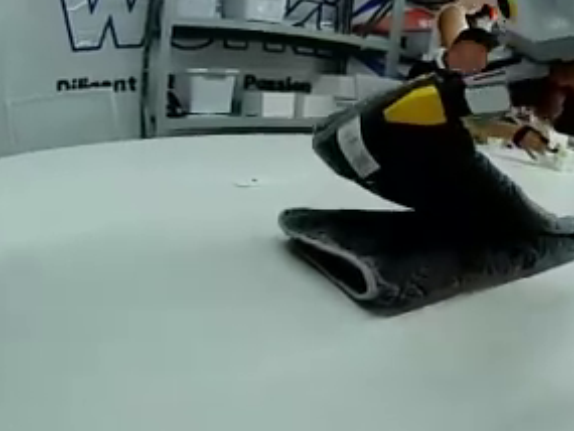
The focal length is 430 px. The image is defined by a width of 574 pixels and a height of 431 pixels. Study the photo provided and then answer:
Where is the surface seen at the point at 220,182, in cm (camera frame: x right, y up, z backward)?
(-10.3, 5.2, -65.2)

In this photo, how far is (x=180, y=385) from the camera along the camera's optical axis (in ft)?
0.680

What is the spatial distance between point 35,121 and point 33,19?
1336 millimetres

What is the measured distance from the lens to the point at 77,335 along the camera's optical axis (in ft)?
0.800

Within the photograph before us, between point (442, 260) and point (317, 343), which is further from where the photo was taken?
point (442, 260)

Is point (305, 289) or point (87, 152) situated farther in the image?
point (87, 152)

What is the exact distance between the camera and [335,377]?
0.220 m

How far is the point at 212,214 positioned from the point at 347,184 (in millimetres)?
268

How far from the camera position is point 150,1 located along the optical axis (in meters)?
2.399

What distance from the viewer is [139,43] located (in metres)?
2.458

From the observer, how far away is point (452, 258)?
0.345 meters

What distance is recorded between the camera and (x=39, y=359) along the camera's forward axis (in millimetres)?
216

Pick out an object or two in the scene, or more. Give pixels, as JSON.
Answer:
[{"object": "towel", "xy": [425, 244]}]

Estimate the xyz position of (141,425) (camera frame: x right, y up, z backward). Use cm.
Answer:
(-7.2, -9.6, -17.6)

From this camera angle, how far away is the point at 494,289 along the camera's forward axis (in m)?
0.339

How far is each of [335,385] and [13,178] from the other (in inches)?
29.43

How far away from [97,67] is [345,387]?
2703mm

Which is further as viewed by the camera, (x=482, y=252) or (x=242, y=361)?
(x=482, y=252)
